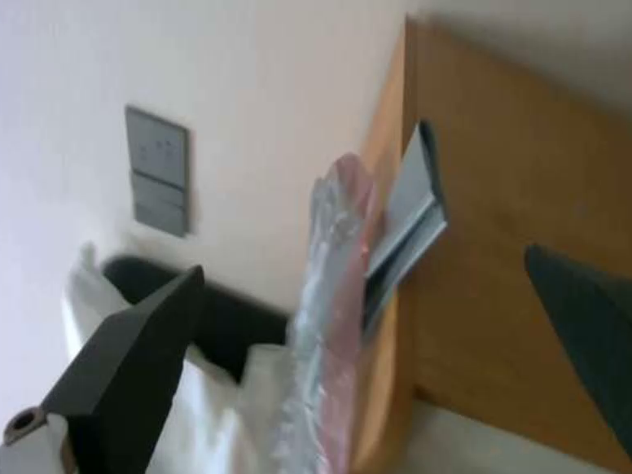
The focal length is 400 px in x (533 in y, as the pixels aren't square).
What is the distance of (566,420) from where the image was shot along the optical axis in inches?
8.26

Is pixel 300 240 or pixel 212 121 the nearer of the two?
pixel 212 121

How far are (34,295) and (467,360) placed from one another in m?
0.95

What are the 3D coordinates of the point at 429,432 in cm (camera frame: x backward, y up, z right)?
(-21.6, -8.0, 6.3)

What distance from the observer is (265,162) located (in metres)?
0.57

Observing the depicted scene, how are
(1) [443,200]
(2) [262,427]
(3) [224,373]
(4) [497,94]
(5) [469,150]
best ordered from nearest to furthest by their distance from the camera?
(1) [443,200] → (5) [469,150] → (4) [497,94] → (2) [262,427] → (3) [224,373]

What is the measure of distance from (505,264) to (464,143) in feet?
0.30

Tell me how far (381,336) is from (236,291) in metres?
0.55

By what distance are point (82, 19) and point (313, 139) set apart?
0.30 meters

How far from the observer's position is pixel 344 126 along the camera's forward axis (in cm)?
51.0

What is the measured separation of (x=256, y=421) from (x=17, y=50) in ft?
1.69

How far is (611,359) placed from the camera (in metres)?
0.09

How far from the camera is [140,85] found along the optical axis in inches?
20.99

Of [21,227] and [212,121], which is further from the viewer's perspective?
[21,227]

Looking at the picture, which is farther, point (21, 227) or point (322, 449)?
point (21, 227)

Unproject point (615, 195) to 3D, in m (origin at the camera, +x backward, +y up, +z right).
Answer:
(-0.337, 0.028, 0.267)

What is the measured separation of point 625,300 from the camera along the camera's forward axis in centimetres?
8.7

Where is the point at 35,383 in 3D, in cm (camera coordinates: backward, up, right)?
(-114.6, -30.8, -78.8)

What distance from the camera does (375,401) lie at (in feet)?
0.70

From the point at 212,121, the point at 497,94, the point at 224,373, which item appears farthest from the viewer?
the point at 224,373

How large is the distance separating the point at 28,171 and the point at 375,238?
66.0 centimetres

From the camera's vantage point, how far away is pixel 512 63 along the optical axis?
1.364 feet

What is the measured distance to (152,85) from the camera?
20.85 inches
